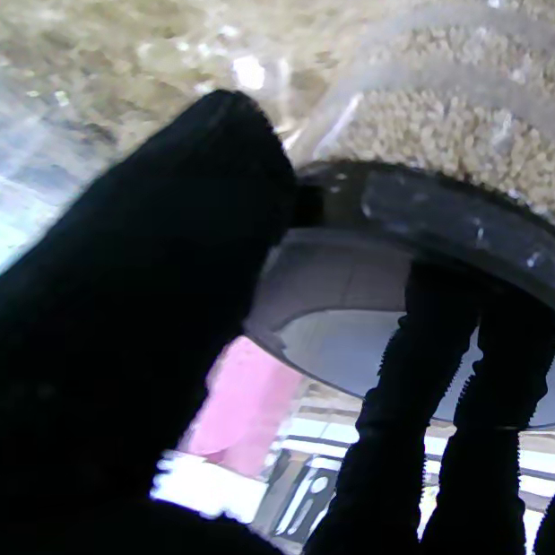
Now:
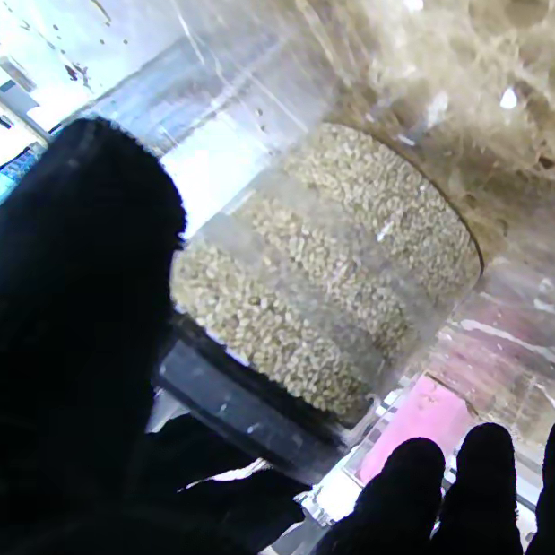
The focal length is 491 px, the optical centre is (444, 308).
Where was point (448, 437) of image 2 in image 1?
[276, 378]
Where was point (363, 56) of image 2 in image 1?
out of view
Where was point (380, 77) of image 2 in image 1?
out of view
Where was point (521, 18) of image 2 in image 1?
out of view
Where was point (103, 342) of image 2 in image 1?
on the gripper
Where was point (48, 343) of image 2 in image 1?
on the gripper
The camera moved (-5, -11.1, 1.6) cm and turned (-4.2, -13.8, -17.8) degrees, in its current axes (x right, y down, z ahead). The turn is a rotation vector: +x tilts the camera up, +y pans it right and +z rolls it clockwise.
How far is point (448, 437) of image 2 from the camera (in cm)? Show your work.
Match in image 1: (276, 378)
Lens distortion: small
Corrected for the turn = (276, 378) rotated by (4.2, 13.8, 17.8) degrees = (392, 305)
Disparity in y = 305 - 437 = -132 px
Pixels from centre = 305 - 308 = -3 px
Depth = (focal length * move down - pixels from centre * move ahead) / disparity = (491 * (-11.1) - (-3) * 1.6) / (-132) = (-5450.1 - (-4.8)) / (-132) = -5445.3 / (-132) = 41.3 cm
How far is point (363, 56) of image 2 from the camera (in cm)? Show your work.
Match in image 1: out of view, so can't triangulate
Depth by eye: about 12.4 cm
